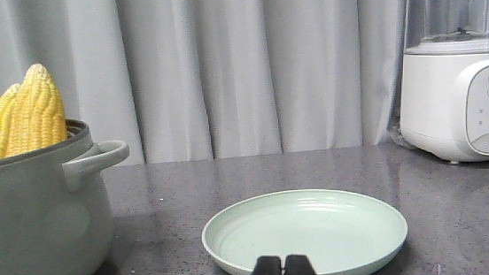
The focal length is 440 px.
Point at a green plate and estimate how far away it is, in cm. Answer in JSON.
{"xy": [349, 232], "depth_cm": 46.3}
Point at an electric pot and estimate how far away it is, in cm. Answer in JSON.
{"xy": [56, 216], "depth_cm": 34.3}
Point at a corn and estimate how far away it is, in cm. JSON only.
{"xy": [38, 114], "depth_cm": 40.6}
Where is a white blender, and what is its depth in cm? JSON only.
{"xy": [481, 79], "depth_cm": 61.3}
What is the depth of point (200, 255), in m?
0.45
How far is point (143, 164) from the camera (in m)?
0.81
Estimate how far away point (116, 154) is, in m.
0.37
